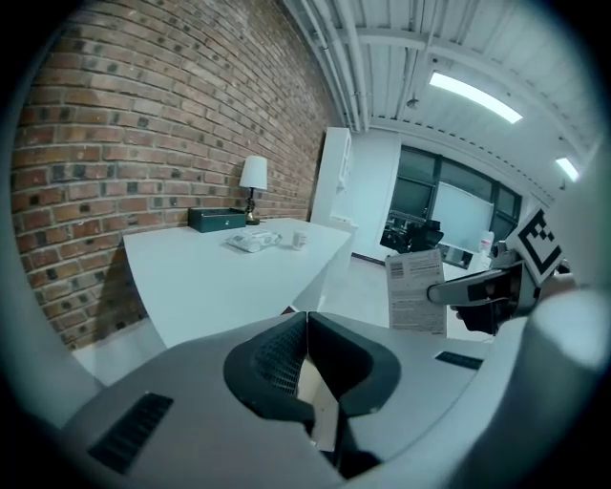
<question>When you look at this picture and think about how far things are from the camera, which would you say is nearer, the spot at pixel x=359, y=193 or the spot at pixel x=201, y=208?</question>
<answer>the spot at pixel x=201, y=208</answer>
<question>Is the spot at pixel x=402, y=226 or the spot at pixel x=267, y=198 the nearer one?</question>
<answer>the spot at pixel x=267, y=198</answer>
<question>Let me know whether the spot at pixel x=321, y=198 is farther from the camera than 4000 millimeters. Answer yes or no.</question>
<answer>no</answer>
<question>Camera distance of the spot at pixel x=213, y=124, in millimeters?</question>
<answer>517 millimeters</answer>
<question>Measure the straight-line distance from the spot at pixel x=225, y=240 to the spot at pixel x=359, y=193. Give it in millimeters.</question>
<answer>2894 millimeters</answer>
